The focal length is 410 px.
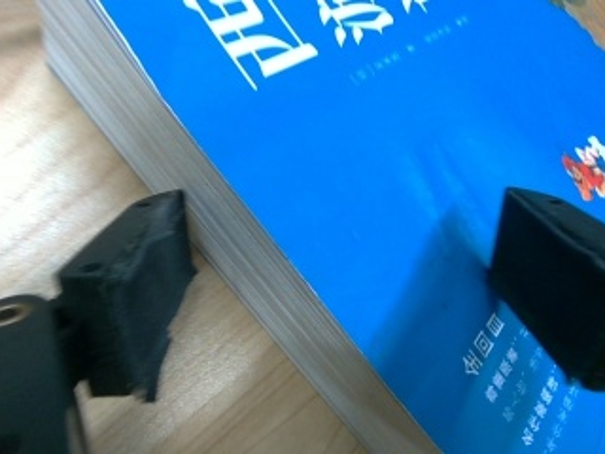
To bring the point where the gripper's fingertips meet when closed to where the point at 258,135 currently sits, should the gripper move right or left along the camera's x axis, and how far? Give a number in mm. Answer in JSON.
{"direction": "left", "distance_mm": 22}

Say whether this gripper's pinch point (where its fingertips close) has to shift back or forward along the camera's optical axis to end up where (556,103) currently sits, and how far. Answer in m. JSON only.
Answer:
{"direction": "forward", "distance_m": 0.042}

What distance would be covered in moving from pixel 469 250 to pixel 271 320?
2.06 inches

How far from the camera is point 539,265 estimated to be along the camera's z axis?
0.271ft

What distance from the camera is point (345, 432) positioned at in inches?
4.22

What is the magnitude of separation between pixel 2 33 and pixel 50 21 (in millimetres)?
29

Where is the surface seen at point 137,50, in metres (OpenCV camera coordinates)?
(-0.031, -0.033, 0.078)

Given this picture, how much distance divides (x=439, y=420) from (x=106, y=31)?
0.346 feet

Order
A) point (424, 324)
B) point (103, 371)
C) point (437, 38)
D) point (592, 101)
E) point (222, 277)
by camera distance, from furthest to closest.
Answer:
point (592, 101) → point (437, 38) → point (222, 277) → point (424, 324) → point (103, 371)

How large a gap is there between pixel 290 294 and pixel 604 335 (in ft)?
0.194

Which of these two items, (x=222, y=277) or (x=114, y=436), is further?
(x=222, y=277)

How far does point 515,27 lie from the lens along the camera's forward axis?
0.157 m

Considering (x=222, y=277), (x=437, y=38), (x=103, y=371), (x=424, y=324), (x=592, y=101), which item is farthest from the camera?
(x=592, y=101)

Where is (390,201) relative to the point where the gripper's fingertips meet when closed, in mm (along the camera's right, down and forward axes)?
(7, -8, -18)

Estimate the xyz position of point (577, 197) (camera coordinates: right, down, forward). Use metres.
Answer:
(0.093, -0.010, 0.136)

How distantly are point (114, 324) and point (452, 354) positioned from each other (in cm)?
6.7

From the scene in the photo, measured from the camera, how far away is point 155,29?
0.266ft

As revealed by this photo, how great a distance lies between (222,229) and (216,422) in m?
0.047

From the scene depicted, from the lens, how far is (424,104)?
115 millimetres

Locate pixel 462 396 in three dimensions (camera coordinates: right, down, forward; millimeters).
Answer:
(34, 36, 86)

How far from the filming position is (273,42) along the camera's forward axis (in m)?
0.093

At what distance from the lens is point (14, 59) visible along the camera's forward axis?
11.1 centimetres

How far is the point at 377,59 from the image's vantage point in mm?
107

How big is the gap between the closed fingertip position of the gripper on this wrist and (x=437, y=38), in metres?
0.072

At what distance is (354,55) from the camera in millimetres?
104

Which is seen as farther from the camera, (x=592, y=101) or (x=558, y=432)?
(x=592, y=101)

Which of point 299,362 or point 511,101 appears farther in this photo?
point 511,101
